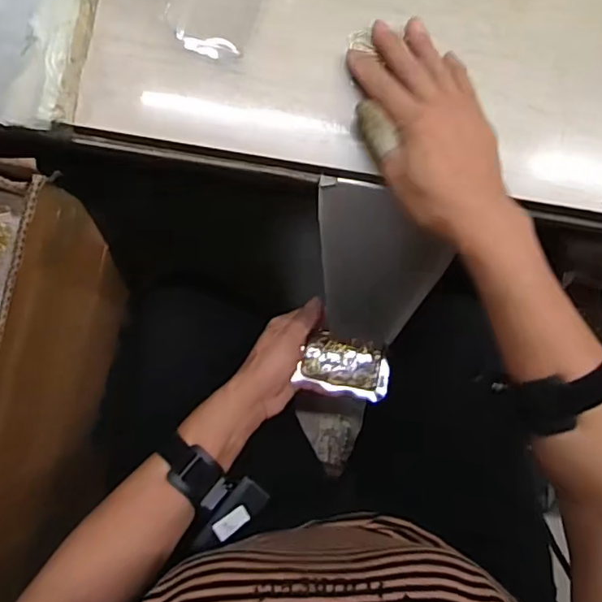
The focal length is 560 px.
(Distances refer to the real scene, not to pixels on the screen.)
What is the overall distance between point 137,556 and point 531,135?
1.384 ft

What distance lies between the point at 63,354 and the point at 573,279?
0.770m

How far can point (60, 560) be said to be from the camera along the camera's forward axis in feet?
1.361

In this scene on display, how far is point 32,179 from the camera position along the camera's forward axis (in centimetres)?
41.3

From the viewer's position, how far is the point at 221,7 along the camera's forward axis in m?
0.402

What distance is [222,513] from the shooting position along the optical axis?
0.472 metres

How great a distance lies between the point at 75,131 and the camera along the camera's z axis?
0.404 meters

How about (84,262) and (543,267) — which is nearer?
(543,267)

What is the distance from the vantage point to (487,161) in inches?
14.40

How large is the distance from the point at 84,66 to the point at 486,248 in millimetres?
312

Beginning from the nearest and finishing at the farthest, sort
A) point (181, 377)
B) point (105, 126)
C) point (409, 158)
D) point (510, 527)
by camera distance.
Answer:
point (409, 158) → point (105, 126) → point (510, 527) → point (181, 377)

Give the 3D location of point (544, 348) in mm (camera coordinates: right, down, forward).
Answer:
(156, 30, 352)

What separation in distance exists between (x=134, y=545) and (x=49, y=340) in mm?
183

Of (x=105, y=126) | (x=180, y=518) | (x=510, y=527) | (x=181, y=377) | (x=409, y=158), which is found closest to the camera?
(x=409, y=158)

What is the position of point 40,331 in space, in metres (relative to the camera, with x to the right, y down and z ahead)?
(-0.213, 0.024, 0.463)

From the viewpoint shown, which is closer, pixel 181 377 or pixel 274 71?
pixel 274 71

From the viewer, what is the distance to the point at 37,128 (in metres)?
0.402

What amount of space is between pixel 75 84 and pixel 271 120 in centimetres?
14.7

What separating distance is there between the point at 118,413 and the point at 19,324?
262 mm

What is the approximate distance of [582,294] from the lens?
89.6 centimetres

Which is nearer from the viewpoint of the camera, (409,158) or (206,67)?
(409,158)

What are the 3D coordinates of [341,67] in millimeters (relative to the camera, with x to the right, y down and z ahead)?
(30, -170, 399)

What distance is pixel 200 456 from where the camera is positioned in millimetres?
465
